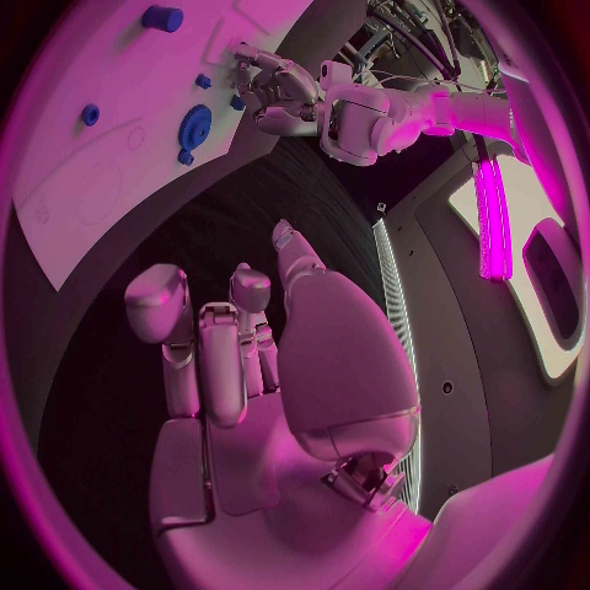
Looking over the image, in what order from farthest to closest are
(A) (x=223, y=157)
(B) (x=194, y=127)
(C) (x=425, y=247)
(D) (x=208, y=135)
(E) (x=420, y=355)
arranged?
(C) (x=425, y=247)
(E) (x=420, y=355)
(A) (x=223, y=157)
(D) (x=208, y=135)
(B) (x=194, y=127)

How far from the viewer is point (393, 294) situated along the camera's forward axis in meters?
1.85

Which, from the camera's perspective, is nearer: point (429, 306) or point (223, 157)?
point (223, 157)

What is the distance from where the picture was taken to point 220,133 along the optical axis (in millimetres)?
253

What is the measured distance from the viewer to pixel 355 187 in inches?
103.68

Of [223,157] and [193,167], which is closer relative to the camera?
[193,167]

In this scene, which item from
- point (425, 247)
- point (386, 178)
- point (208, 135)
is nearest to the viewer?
point (208, 135)

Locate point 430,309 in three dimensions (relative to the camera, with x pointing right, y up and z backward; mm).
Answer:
(1419, -115, -1321)

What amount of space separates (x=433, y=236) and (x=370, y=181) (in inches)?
56.69

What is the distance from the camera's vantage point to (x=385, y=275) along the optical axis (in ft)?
7.00

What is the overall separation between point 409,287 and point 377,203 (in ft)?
5.37

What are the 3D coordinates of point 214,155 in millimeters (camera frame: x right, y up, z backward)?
(-164, 243, -291)

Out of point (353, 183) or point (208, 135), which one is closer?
point (208, 135)

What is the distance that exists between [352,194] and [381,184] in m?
0.58

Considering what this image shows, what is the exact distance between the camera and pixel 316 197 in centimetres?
174.3

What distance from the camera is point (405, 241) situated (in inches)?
81.32

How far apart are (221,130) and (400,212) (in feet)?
10.34

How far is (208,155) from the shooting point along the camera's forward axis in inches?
10.67

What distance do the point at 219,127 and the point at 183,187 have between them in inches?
4.79

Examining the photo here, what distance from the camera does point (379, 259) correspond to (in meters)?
2.43

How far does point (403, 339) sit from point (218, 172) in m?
1.81

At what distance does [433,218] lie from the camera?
5.574ft

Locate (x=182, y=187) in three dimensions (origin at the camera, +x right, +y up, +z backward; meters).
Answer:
(-0.221, 0.177, -0.272)
